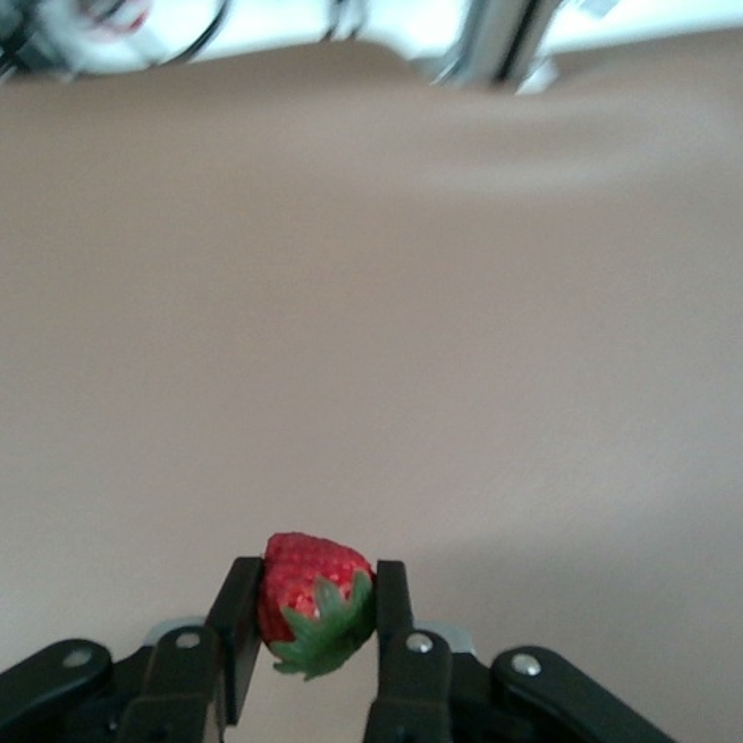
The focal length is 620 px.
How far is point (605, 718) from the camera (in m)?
0.10
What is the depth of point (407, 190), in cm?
36.1
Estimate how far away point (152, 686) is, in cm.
10.2
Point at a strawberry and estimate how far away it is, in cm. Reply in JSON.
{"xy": [314, 605], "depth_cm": 14.3}
